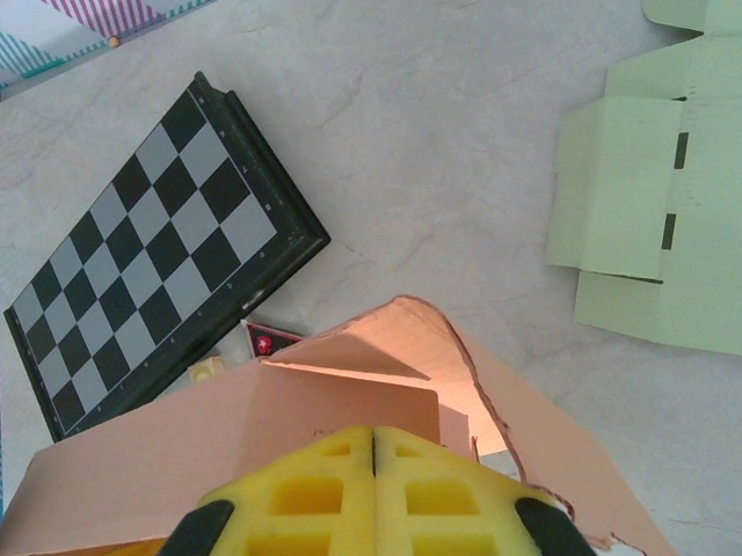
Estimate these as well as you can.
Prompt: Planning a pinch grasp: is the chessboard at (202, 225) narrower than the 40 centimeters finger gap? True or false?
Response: True

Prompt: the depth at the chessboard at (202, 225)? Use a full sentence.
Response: The estimated depth of the chessboard at (202, 225) from the camera is 37.6 centimeters.

